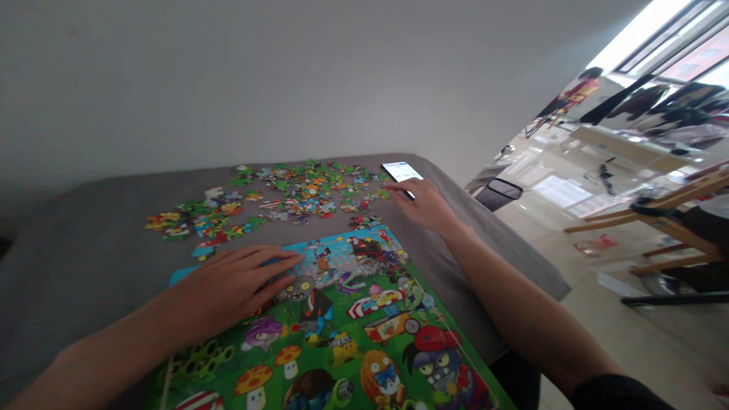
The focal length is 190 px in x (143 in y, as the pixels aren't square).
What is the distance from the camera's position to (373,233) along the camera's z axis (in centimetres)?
31.6

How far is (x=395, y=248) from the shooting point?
30.1 cm

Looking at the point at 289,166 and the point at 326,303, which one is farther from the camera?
the point at 289,166

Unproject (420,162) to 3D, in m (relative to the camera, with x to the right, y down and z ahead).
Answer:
(0.150, -0.151, 0.498)

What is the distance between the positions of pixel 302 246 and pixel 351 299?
118 millimetres

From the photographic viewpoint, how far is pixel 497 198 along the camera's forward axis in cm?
116.9

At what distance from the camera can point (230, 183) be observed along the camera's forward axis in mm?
340

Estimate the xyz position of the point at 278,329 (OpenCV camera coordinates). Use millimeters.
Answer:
(-93, 180, 202)

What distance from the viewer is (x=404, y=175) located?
435 mm

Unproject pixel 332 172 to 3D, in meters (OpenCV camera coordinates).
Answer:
(-0.071, -0.095, 0.416)

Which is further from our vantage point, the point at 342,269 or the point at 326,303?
the point at 342,269

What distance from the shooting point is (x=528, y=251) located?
32.5cm

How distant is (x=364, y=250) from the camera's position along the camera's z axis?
29.1 centimetres

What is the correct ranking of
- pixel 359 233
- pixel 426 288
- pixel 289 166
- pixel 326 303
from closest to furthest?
pixel 326 303 → pixel 426 288 → pixel 359 233 → pixel 289 166

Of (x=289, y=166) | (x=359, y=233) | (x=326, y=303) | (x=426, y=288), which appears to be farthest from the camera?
(x=289, y=166)

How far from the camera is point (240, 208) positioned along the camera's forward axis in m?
0.311

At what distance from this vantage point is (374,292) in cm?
24.3

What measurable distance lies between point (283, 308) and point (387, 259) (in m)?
0.155

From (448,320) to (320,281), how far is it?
17.5 centimetres

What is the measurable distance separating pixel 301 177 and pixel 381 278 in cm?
29.7

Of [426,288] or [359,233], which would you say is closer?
[426,288]

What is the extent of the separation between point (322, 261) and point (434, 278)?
6.66 inches

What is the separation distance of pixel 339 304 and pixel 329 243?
10.7cm
